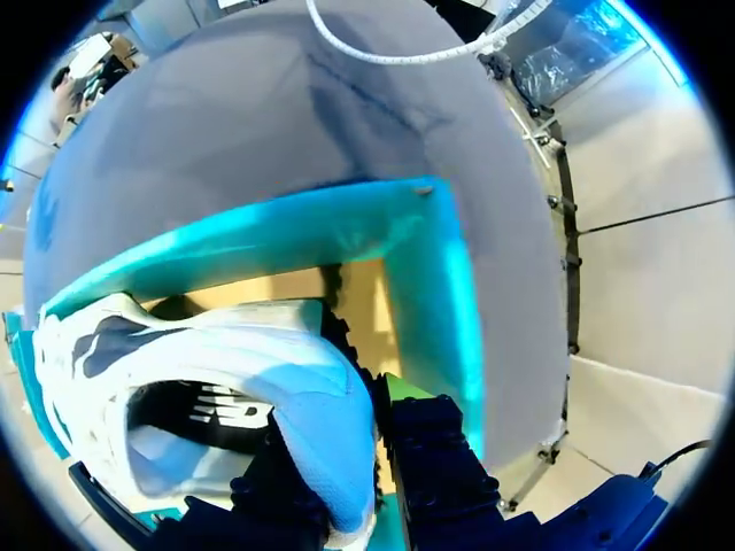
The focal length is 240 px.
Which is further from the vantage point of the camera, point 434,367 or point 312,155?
point 312,155

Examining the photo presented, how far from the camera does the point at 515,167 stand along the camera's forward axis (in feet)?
0.80

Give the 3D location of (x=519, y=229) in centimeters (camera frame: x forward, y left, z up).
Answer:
(23.9, -18.0, 6.1)

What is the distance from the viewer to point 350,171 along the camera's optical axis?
22.5cm

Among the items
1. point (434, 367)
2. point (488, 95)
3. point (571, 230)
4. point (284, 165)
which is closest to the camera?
point (434, 367)

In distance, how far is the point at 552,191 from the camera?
3.632ft

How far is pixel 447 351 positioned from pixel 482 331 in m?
0.16

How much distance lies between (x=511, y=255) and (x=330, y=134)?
23.9 cm

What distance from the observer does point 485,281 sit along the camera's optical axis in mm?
233

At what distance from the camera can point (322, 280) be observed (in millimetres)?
216

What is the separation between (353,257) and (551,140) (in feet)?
6.04

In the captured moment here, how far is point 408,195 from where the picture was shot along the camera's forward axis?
0.281 feet

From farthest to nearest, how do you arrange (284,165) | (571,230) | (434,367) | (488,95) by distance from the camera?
(571,230), (488,95), (284,165), (434,367)

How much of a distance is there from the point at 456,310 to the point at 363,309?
5.40 inches

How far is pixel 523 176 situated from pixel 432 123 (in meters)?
0.13

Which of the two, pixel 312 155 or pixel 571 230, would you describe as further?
pixel 571 230

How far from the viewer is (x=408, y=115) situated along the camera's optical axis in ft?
0.76

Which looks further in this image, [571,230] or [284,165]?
[571,230]

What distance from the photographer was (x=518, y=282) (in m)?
0.24

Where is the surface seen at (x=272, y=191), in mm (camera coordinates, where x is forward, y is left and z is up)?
(219, 93, 90)

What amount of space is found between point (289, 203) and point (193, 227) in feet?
0.14

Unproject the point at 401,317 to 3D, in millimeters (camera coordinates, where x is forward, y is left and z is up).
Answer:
(191, -28, -29)

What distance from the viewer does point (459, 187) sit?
0.23 metres
